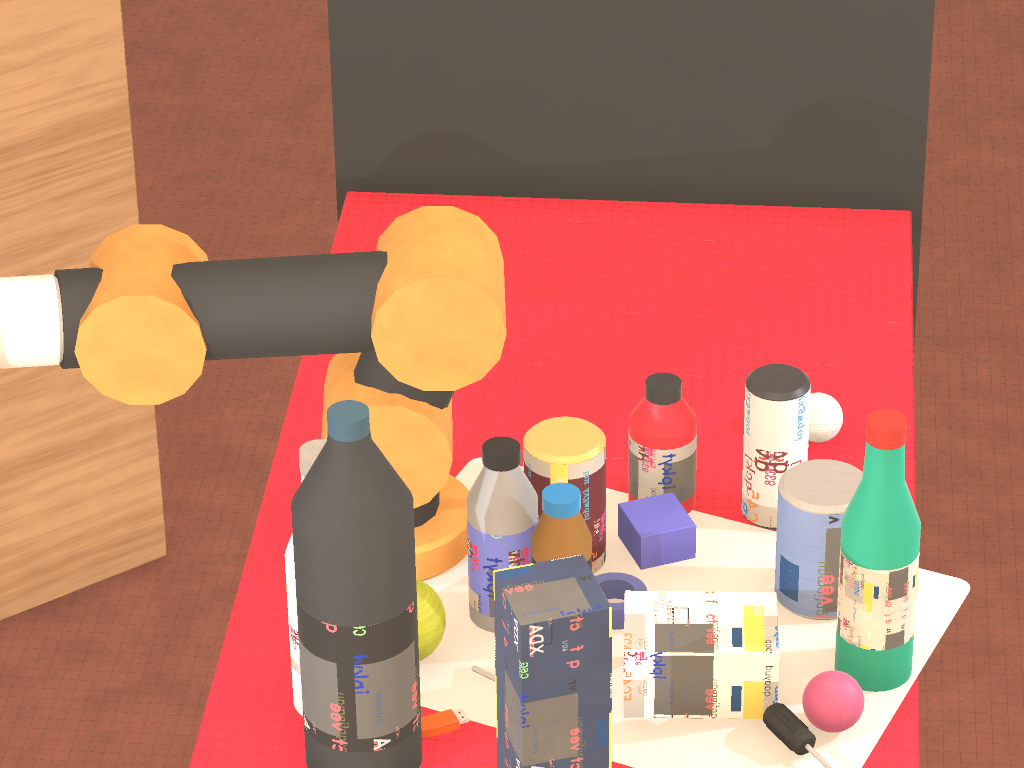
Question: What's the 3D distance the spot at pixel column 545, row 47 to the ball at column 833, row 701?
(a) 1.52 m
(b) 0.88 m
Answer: (b) 0.88 m

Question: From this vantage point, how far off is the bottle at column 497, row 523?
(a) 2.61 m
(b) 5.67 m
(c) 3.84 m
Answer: (a) 2.61 m

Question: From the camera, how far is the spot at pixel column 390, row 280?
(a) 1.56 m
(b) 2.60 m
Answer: (b) 2.60 m

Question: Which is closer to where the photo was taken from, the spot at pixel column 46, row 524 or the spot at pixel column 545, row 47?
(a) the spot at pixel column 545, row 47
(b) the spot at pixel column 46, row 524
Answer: (a) the spot at pixel column 545, row 47

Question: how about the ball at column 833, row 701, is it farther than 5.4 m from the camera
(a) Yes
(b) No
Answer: (b) No

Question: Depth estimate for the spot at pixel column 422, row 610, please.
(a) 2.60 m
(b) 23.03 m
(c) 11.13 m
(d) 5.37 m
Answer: (a) 2.60 m

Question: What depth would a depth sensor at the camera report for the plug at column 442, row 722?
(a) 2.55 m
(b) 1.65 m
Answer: (a) 2.55 m

